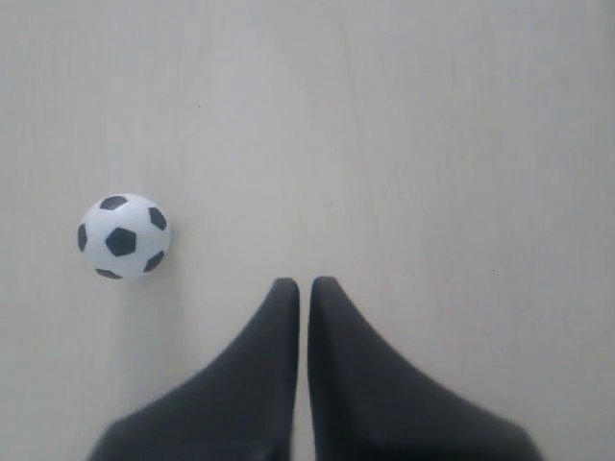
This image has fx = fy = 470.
In camera coordinates, the tabletop at (461, 145) has a depth of 172 mm.
Along the camera's viewing axis, pixel (310, 197) is 188 mm out.
The depth of pixel (556, 327) is 162 mm.
The Euclidean distance from pixel (402, 284) to the soccer ball at (123, 236) measures 107 mm.
Of pixel (293, 349) and pixel (340, 99), the lower depth value goes to pixel (293, 349).
